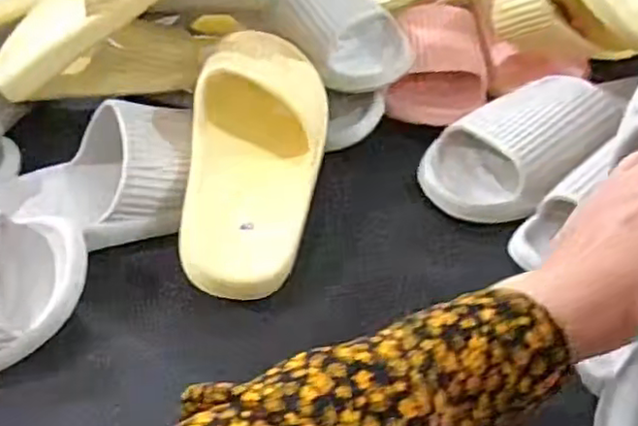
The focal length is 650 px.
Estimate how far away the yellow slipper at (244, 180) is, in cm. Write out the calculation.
Opposite edges: (268, 33), (240, 300)
Real span parallel to the image plane ≈ 19.6 cm
Span in pixels = √((268 - 240)² + (300 - 33)²) = 268 px
Distance from the camera = focal length × real span / span in pixels = 650 × 19.6 / 268 = 47.5 cm
